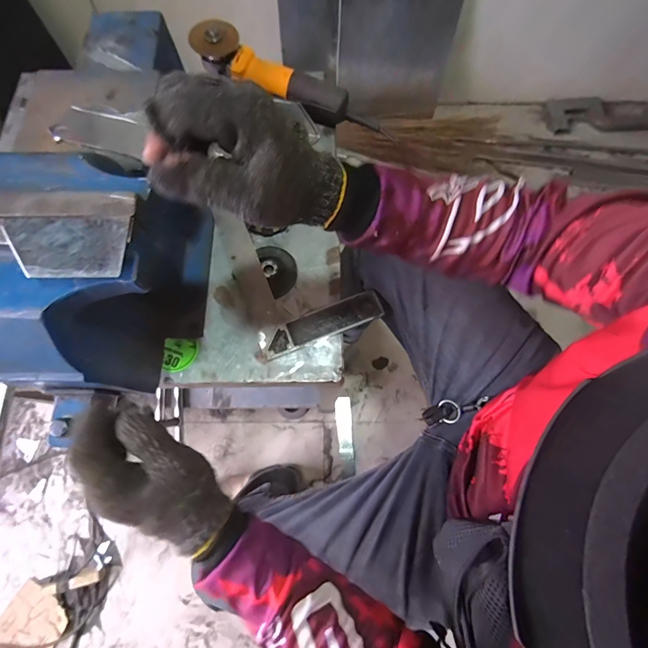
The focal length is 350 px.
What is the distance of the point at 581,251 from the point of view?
27.9 centimetres

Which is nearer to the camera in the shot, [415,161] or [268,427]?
[268,427]

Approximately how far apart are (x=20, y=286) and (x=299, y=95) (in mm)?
532

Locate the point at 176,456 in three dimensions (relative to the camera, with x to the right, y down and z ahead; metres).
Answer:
(-0.121, 0.109, 0.287)

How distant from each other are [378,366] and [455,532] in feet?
2.391

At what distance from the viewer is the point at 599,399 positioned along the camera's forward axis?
153mm

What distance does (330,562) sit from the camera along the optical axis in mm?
435

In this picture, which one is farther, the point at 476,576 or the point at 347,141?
the point at 347,141

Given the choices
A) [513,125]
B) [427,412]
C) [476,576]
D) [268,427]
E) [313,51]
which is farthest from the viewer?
[513,125]

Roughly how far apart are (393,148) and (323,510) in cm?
115.5

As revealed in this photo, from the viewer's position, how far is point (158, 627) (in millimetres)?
853

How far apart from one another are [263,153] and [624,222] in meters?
0.273

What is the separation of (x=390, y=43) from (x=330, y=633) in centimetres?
160.3

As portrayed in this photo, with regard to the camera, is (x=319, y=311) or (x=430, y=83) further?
(x=430, y=83)

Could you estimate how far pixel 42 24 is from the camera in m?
1.005

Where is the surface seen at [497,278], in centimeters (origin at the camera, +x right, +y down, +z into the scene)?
(17.4, -4.6, 35.0)

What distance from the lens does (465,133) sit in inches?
48.57

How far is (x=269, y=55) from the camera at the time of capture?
1.136m

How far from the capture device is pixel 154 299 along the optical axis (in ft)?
1.445

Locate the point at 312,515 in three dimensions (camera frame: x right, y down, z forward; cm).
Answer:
(-1.6, 26.0, 47.6)

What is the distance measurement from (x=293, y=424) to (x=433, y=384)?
583 mm

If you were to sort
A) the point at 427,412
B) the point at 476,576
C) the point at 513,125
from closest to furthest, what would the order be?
1. the point at 476,576
2. the point at 427,412
3. the point at 513,125

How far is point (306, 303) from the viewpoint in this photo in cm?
54.2
